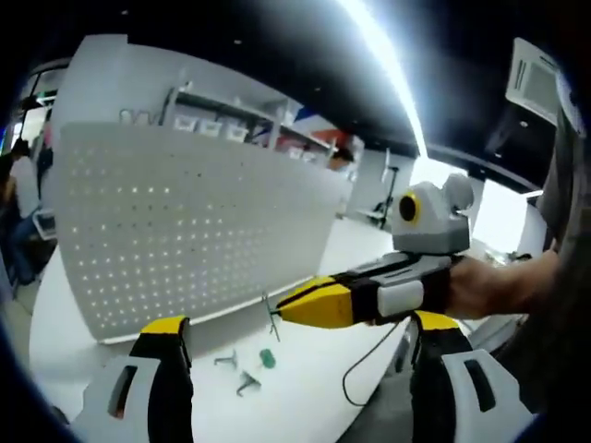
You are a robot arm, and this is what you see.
(1) Depth of the spot at pixel x=264, y=77 from the viewer, in m? Answer in JSON.
Solution: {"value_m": 2.56}
(2) Depth of the white perforated mounting plate located at x=185, y=231 from the viewer, in m? Answer in JSON.
Solution: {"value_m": 0.28}
(3) Depth of the spot at pixel x=329, y=75 from the viewer, in m? Answer in JSON.
Solution: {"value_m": 2.37}
(4) Depth of the spot at pixel x=172, y=287 from the viewer, in m? Answer in JSON.
Solution: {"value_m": 0.29}
(5) Depth of the spot at pixel x=252, y=116 from the viewer, in m? Answer in JSON.
Solution: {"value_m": 2.48}
(6) Depth of the spot at pixel x=222, y=173 from the viewer, in m? Answer in JSON.
Solution: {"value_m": 0.30}
(7) Who's farther from the camera here, the spot at pixel x=407, y=95 or the spot at pixel x=326, y=236? Answer in JSON.
Solution: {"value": "spot at pixel x=407, y=95"}
